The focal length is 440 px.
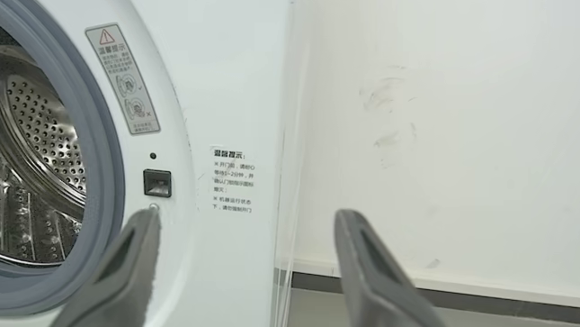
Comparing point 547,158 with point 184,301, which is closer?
point 184,301

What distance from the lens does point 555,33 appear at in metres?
0.82

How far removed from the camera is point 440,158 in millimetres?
909

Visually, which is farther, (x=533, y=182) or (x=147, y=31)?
(x=533, y=182)

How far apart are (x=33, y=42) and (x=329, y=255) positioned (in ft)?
2.60

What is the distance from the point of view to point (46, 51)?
31.6cm

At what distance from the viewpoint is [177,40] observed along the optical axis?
292 millimetres

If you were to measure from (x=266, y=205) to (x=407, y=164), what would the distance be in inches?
25.51

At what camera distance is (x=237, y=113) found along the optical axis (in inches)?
11.96

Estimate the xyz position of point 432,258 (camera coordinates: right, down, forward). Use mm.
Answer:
(303, 203, 970)

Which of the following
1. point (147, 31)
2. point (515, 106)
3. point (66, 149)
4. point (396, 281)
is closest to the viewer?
point (396, 281)

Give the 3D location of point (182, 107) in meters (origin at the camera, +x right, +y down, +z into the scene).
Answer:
(-0.075, -0.039, 0.305)

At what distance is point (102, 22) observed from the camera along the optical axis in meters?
0.31

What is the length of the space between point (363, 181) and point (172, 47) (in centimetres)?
69.8

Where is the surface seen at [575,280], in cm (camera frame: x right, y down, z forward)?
(58.4, 24.2, 94.8)

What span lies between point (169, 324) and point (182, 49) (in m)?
0.23

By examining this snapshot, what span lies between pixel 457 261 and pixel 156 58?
842 millimetres

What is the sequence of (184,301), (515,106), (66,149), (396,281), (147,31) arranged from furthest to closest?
(515,106), (66,149), (184,301), (147,31), (396,281)

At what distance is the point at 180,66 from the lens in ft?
0.97

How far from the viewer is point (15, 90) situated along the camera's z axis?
0.74m

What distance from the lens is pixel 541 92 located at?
85.2 cm

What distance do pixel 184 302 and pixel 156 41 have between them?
0.679ft

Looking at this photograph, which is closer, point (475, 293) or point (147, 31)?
point (147, 31)
